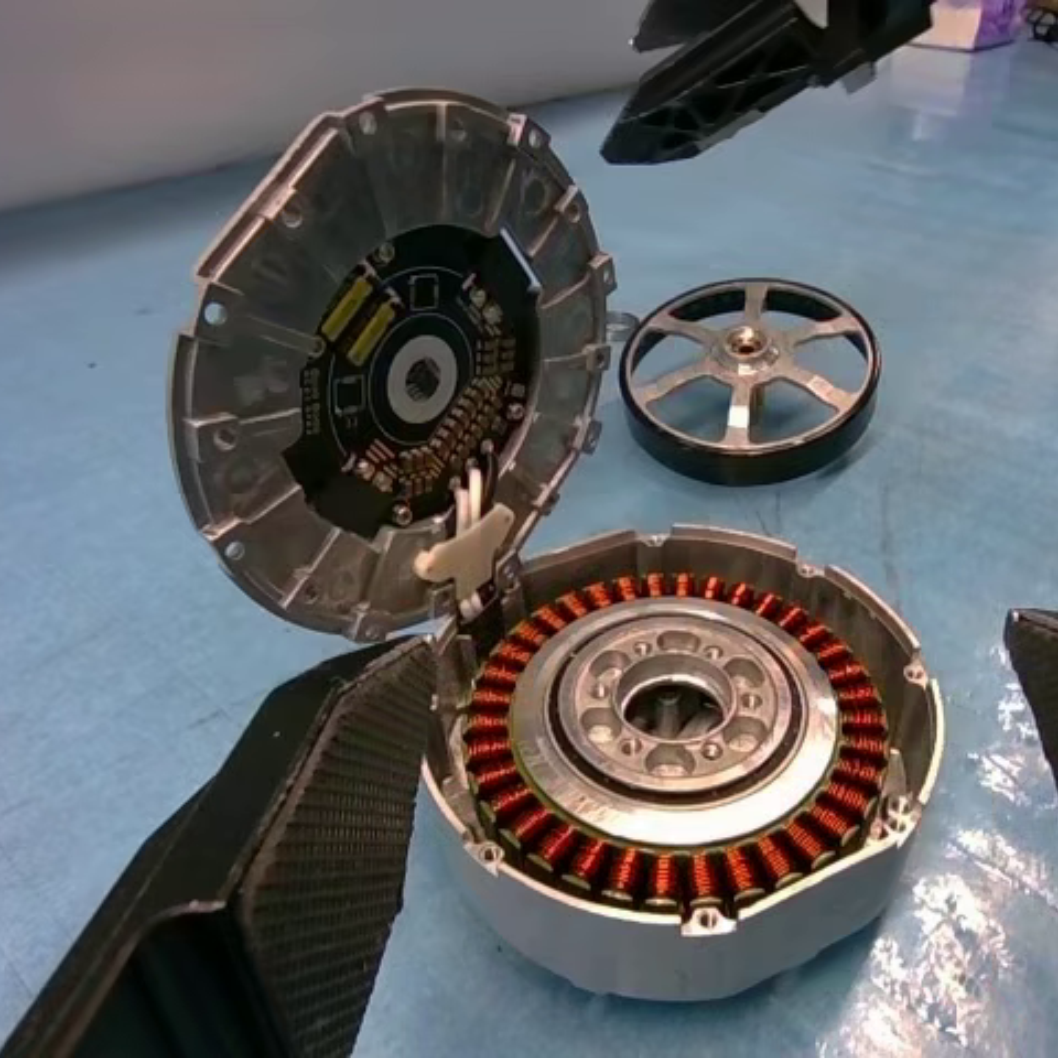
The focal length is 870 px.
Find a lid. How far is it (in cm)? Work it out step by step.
Position in the image: (397, 336)
Edge pixels: (227, 571), (554, 156)
Span in the image = √((554 - 227)² + (571 - 156)²) = 528 px
Real span ≈ 8.0 cm
Distance = focal length · real span / span in the image = 870 · 8.0 / 528 = 13.2 cm
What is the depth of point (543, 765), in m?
0.139
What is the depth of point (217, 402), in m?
0.107
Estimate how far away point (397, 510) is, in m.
0.144
